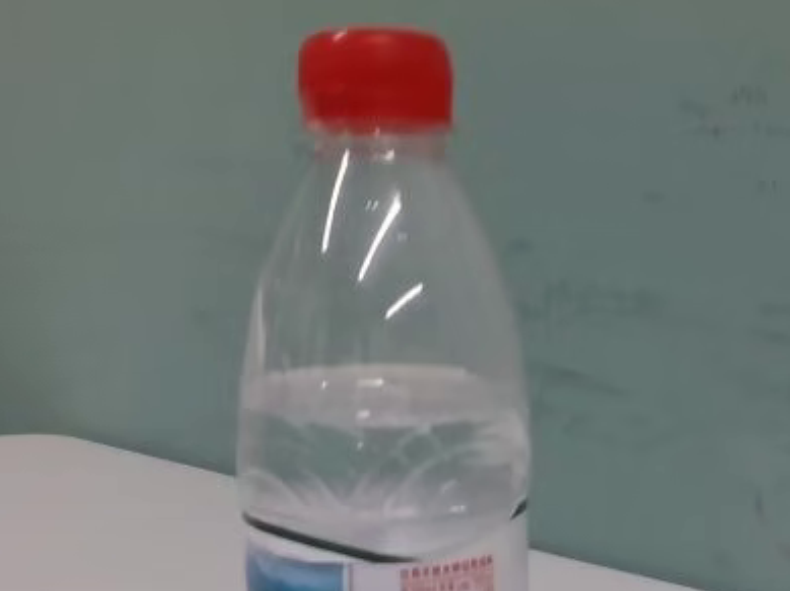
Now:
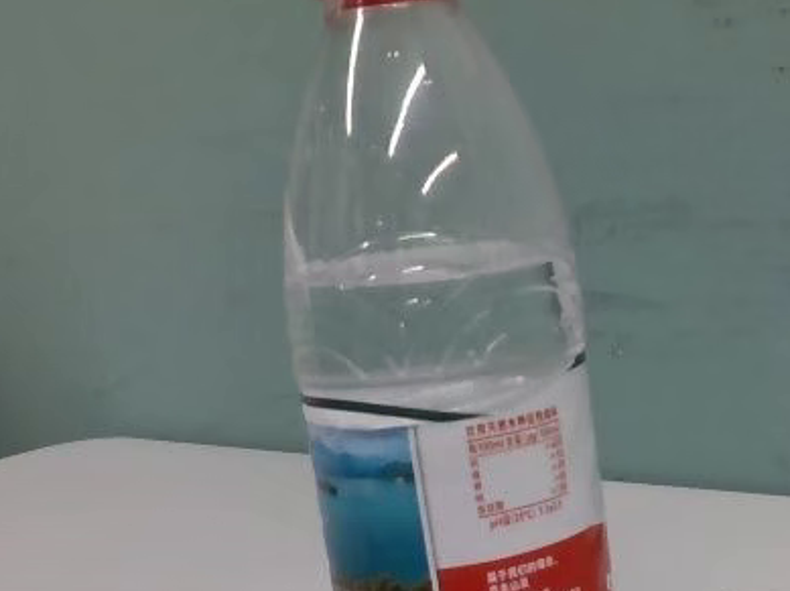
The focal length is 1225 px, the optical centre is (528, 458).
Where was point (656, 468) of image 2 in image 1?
[596, 548]
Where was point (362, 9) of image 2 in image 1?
[349, 151]
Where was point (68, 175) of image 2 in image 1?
[47, 170]
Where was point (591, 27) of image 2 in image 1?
[583, 114]
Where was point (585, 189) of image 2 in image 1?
[559, 268]
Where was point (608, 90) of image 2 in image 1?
[592, 177]
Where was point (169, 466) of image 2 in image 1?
[112, 476]
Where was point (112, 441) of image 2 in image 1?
[58, 440]
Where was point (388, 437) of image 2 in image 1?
[323, 571]
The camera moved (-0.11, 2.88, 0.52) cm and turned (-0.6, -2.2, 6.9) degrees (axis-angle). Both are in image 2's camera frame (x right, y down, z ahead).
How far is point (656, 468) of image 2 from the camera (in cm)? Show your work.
Same point in image 1: (596, 548)
Lens distortion: small
Corrected for the turn = (596, 548) rotated by (0.6, 2.2, -6.9) degrees = (653, 524)
Shift in y = 524 - 468 = 56 px
Pixels from centre = 524 - 458 = 66 px
Depth = (focal length · move down - pixels from centre · move ahead) / shift = (1225 · 2.88 - 66 · 0.52) / 56 = (3528 - 34.32) / 56 = 3493.68 / 56 = 62.4 cm
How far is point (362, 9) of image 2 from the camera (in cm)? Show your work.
Same point in image 1: (349, 151)
Lens distortion: small
Corrected for the turn = (349, 151) rotated by (0.6, 2.2, -6.9) degrees = (360, 160)
Shift in y = 160 - 9 = 151 px
Pixels from centre = 160 - 458 = -298 px
Depth = (focal length · move down - pixels from centre · move ahead) / shift = (1225 · 2.88 - (-298) · 0.52) / 151 = (3528 - (-154.96)) / 151 = 3682.96 / 151 = 24.4 cm
